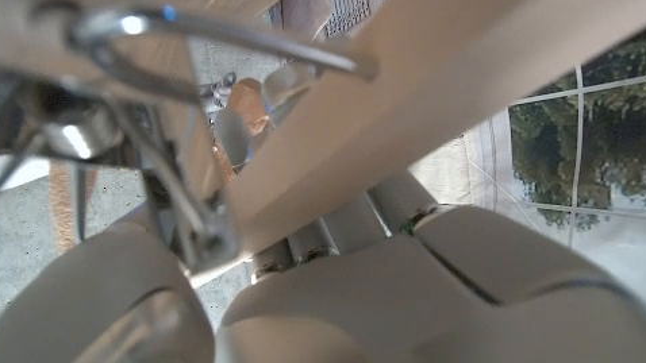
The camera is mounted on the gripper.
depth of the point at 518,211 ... 0.47 m
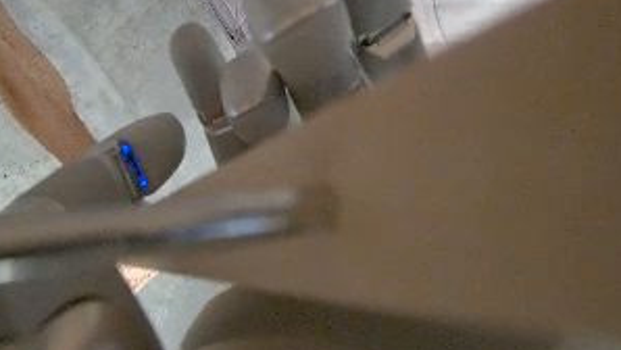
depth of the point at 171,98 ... 1.02 m
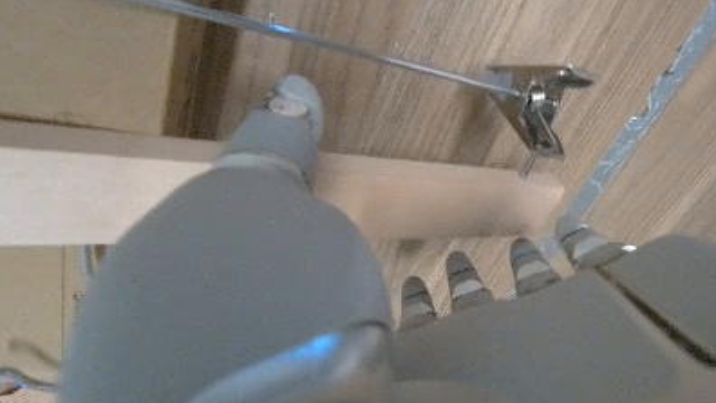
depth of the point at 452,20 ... 0.18 m
